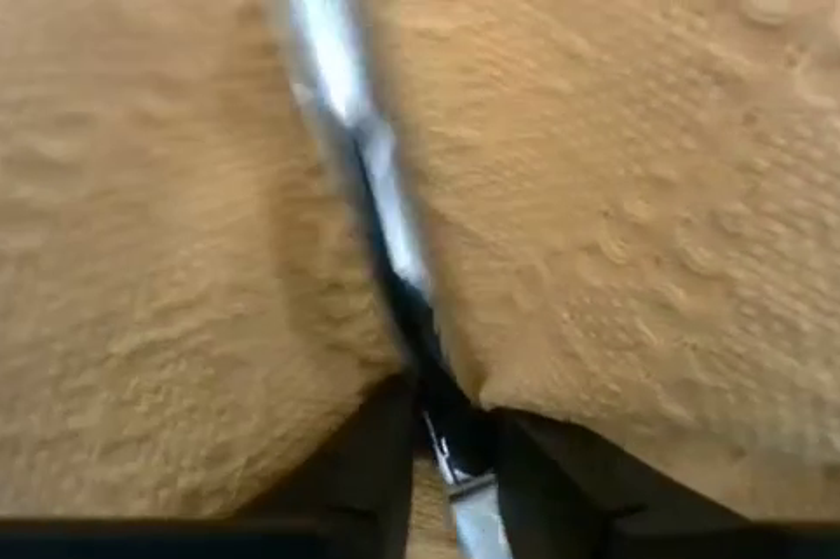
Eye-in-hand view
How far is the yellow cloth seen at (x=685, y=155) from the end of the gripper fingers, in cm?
5.9 centimeters
